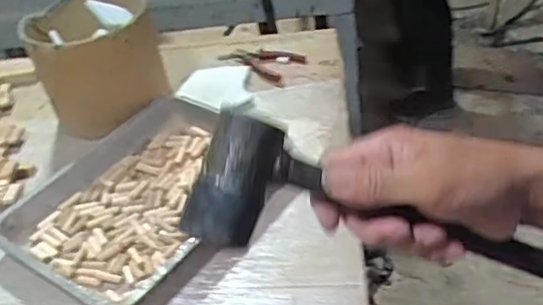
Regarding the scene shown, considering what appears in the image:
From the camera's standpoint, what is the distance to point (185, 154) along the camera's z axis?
1.013 m

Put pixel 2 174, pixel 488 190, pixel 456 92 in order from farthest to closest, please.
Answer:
pixel 456 92
pixel 2 174
pixel 488 190

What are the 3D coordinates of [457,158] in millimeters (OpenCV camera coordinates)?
(113, 3, 366)

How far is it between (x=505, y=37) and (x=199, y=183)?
2.403m

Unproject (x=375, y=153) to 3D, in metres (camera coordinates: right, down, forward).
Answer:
(0.068, 0.000, 0.396)

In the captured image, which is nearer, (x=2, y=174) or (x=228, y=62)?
(x=2, y=174)

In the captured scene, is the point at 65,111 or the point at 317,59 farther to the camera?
the point at 317,59

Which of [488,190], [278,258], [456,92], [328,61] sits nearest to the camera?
[488,190]

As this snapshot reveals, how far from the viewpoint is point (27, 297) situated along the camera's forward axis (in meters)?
0.846

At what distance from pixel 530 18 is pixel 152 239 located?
233.5 centimetres

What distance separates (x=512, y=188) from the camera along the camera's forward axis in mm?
369

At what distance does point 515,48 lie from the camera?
8.028 feet

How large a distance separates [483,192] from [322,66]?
0.835 metres

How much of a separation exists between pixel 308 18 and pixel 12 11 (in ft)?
2.522

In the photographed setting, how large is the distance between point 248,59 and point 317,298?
571mm

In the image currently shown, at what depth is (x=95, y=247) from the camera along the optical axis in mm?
885

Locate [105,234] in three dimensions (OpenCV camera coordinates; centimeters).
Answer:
(-23.9, 11.8, 90.7)

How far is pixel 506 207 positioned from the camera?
1.234 feet

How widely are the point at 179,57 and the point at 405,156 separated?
3.134 ft

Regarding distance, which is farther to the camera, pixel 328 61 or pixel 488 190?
pixel 328 61

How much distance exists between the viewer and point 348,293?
795mm

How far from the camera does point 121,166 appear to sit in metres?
0.991

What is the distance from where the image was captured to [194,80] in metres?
1.113
